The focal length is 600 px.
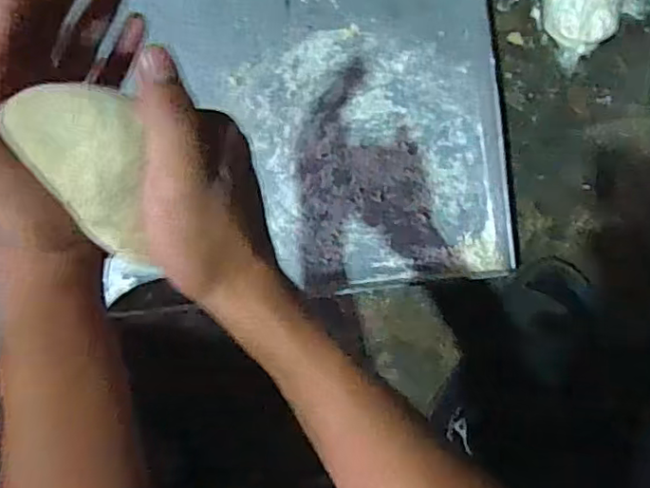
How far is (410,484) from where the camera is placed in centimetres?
30.4

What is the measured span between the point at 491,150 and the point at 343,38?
21.9cm

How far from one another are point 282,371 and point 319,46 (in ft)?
1.622

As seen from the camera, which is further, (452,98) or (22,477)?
(452,98)

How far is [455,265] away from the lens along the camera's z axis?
0.696 m

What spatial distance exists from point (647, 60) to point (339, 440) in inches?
26.39

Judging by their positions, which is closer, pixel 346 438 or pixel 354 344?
pixel 346 438

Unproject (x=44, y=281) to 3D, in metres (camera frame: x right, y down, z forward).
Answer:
(-0.131, 0.017, 0.294)

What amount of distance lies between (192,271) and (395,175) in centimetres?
43.9

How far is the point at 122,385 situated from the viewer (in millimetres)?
329

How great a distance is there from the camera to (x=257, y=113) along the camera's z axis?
27.38 inches

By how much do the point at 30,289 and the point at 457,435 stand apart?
1.413 feet

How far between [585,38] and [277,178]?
0.400 meters

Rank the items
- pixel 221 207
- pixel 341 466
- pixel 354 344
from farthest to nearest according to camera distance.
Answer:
pixel 354 344 → pixel 341 466 → pixel 221 207

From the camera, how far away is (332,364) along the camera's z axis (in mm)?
305

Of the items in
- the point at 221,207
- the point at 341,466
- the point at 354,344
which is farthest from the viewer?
the point at 354,344

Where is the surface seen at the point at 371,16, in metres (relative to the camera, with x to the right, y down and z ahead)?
(0.057, -0.272, 0.707)

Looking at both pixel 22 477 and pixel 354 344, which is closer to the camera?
pixel 22 477

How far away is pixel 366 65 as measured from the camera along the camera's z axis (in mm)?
707

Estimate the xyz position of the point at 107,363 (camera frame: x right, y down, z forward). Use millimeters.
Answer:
(-110, 61, 320)

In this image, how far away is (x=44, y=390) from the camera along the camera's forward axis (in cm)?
29.8

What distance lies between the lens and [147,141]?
27.4cm

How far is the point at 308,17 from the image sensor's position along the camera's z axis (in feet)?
2.316
